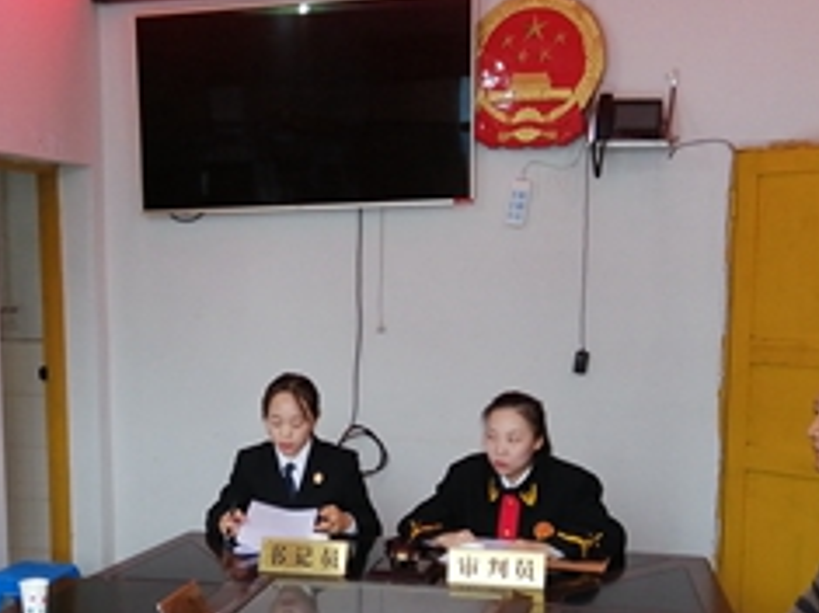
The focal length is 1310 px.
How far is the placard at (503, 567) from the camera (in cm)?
326.8
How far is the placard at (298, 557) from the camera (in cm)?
345.7
